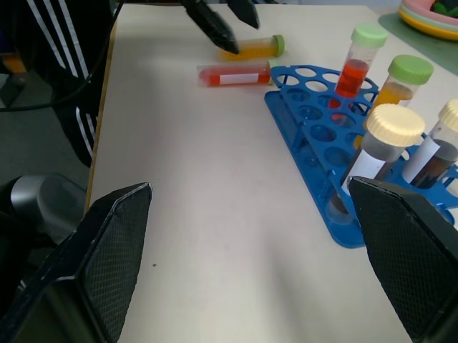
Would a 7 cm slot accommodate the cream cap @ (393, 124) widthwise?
yes
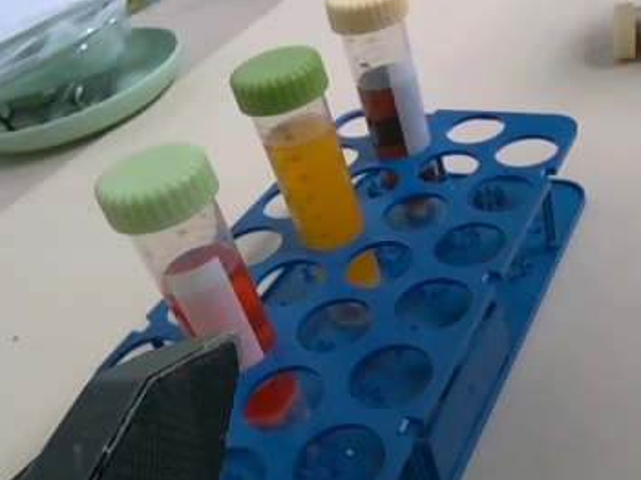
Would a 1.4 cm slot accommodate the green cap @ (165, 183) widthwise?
no
